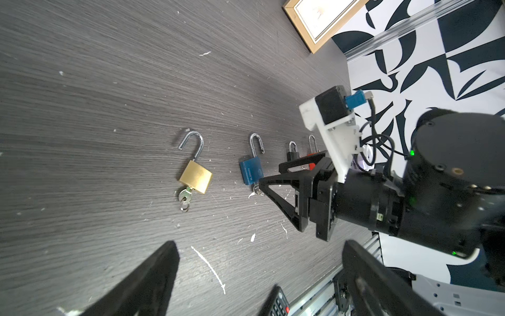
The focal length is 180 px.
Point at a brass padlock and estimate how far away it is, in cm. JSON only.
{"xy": [195, 178], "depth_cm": 21.5}
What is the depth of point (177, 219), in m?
0.202
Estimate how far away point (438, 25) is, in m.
0.627
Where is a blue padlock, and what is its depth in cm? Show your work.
Pixel: (251, 168)
Endpoints: (250, 184), (253, 132)
Size in the image = sqrt((253 - 250)^2 + (184 - 132)^2) = 52 px
True size: about 8.3 cm
Distance = focal length * true size / size in the image = 180 * 8.3 / 52 = 28.7 cm
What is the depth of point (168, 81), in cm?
22.0
